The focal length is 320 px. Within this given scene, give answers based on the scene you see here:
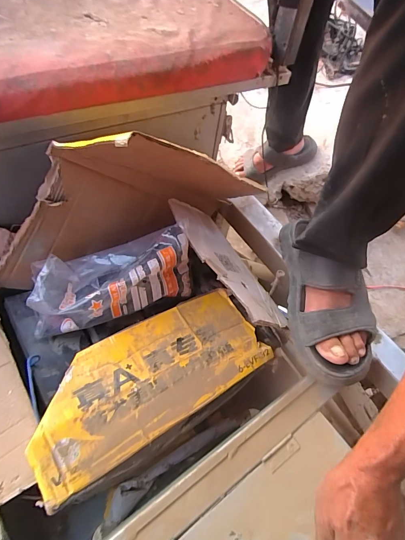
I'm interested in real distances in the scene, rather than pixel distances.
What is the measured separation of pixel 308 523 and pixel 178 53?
620mm

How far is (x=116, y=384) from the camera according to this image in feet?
1.268

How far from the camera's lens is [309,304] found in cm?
46.1

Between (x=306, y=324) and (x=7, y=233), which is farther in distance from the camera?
(x=7, y=233)

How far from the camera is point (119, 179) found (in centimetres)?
47.4

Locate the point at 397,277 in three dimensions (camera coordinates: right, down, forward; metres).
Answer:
(0.641, 0.026, 1.010)

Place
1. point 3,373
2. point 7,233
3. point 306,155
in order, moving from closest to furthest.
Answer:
1. point 3,373
2. point 7,233
3. point 306,155

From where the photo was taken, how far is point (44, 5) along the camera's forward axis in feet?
1.707

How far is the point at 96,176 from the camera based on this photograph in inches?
17.77

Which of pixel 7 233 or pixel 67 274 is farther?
pixel 7 233

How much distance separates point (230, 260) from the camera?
51.8 cm

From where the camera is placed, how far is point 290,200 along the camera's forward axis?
1.140 metres

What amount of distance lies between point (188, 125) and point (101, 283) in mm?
325

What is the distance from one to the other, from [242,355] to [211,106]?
0.430m

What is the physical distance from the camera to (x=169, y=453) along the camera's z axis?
0.518 m

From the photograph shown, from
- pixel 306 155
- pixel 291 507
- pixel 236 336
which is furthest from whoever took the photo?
pixel 306 155

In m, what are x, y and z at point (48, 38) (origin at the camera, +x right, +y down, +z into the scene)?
(-0.203, -0.309, 0.465)

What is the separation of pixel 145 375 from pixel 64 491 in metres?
0.136

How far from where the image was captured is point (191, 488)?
0.350 m

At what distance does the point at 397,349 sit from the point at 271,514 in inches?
11.65

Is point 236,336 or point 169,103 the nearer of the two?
point 236,336

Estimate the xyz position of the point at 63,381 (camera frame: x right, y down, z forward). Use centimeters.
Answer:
(-15.7, 12.9, 38.0)

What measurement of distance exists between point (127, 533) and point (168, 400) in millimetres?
131
